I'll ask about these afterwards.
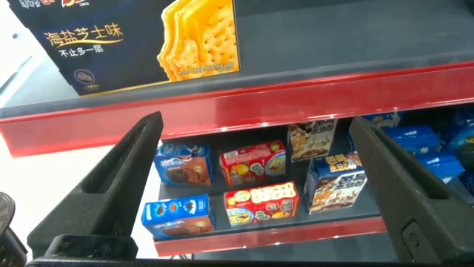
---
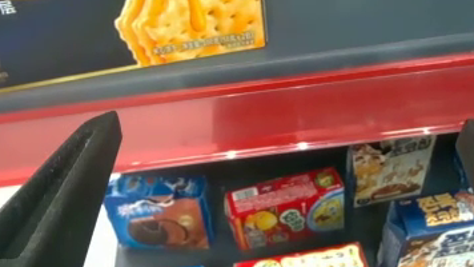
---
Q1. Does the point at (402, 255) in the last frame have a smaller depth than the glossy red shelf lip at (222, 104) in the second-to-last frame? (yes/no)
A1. No

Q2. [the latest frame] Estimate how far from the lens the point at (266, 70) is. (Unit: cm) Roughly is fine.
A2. 22 centimetres

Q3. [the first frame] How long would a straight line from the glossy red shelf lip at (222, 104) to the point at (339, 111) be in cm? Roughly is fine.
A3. 11 centimetres

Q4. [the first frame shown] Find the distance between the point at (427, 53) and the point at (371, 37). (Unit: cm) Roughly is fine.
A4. 5 centimetres

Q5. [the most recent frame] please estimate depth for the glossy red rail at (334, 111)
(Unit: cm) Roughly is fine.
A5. 23 centimetres

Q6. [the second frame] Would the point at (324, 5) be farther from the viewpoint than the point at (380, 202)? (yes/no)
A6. No

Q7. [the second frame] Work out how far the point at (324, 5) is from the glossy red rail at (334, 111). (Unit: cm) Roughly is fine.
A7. 7 centimetres

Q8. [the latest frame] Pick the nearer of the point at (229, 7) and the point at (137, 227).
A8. The point at (229, 7)

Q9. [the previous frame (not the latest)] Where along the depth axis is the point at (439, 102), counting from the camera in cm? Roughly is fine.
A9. 24 centimetres

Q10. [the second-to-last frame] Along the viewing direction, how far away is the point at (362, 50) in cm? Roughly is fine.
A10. 24 centimetres

